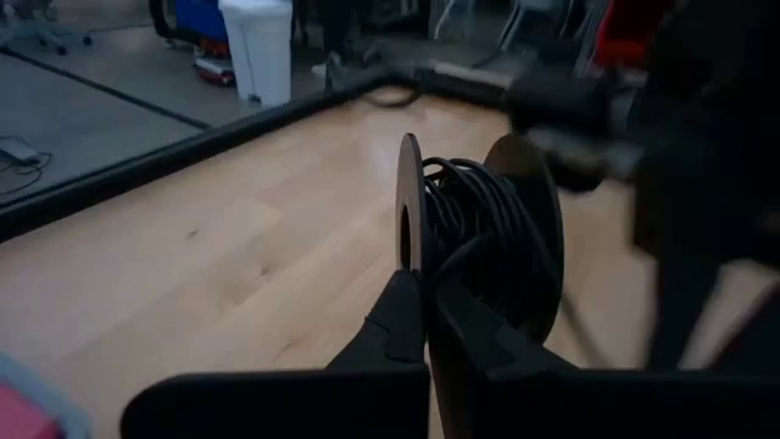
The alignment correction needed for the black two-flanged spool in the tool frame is 3 cm to the right and 3 cm up.
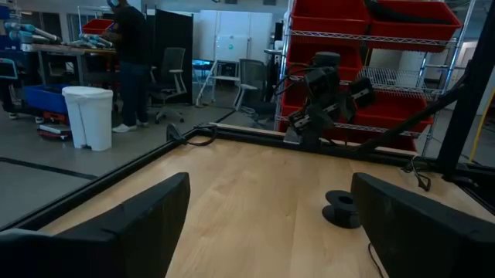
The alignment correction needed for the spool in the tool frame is 14 cm to the right and 20 cm down.
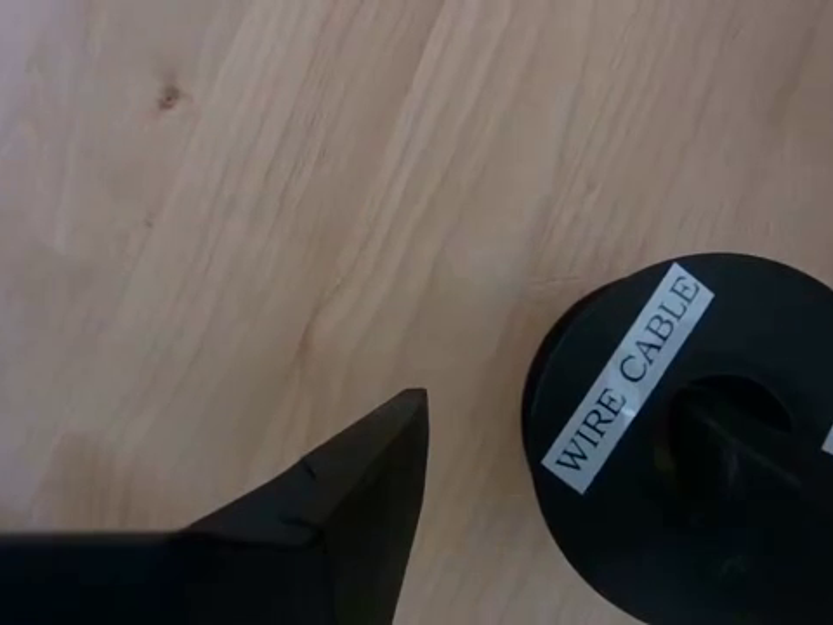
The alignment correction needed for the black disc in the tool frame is 2 cm to the right and 2 cm down.
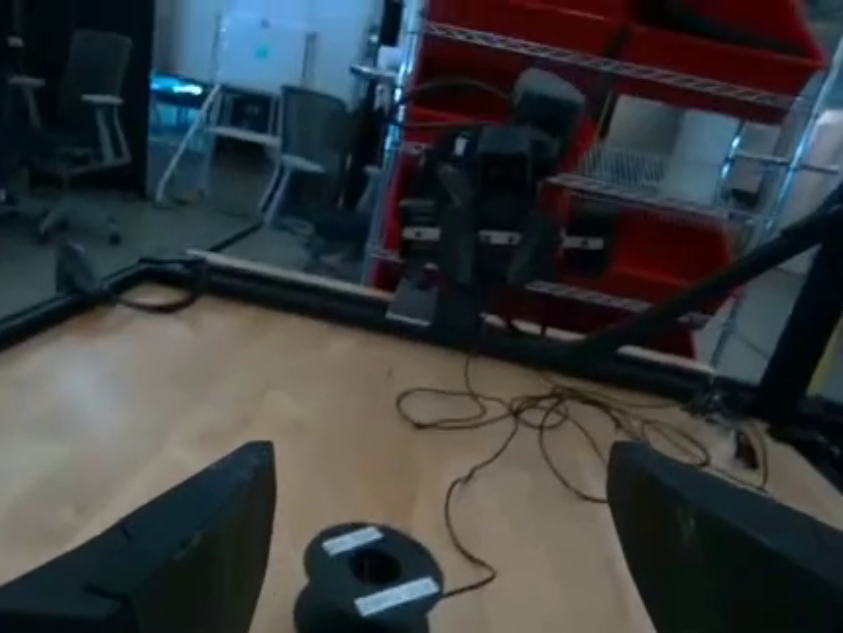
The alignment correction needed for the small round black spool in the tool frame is 2 cm to the left and 14 cm down.
